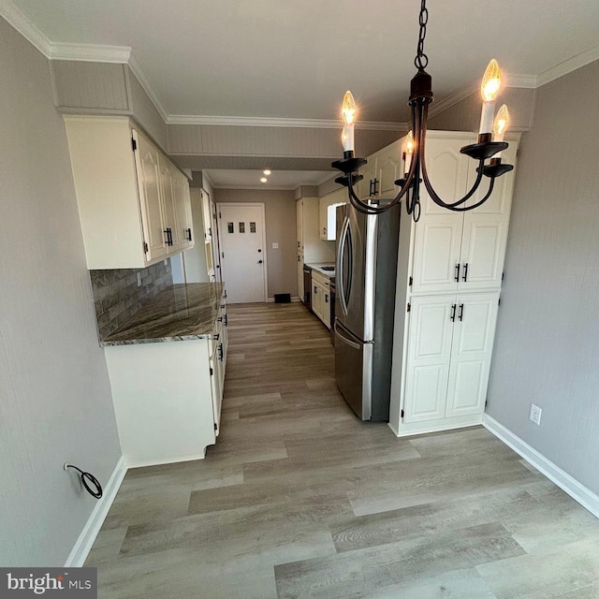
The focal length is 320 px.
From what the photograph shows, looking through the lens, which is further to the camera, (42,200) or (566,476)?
(566,476)

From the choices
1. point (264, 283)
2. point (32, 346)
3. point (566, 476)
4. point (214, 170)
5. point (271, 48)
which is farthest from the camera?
point (264, 283)

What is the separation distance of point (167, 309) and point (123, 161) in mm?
1252

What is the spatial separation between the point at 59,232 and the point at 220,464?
1.70m

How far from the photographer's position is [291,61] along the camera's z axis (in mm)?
1732

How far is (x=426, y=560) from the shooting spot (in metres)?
1.52

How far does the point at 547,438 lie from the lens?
6.72ft

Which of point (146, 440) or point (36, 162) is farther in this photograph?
point (146, 440)

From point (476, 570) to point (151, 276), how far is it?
10.6 feet

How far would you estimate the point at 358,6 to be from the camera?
1.31m

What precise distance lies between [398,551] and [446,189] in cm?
209

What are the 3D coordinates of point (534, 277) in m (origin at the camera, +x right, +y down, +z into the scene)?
(1.54, -0.14, 2.08)

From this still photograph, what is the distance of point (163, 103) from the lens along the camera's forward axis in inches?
87.7

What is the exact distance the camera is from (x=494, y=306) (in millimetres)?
2359

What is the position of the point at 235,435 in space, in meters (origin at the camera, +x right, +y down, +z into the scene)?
(-0.50, 1.05, 2.46)

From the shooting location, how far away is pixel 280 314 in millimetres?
5836

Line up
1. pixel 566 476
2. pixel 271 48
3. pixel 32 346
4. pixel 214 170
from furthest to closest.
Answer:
pixel 214 170
pixel 566 476
pixel 271 48
pixel 32 346

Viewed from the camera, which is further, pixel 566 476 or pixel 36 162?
pixel 566 476

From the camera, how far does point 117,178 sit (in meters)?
1.77

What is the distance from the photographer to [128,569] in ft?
4.88

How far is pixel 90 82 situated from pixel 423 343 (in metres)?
2.52

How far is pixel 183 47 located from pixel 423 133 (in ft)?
4.46

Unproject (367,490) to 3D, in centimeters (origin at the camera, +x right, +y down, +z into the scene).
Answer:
(41, 116, 193)
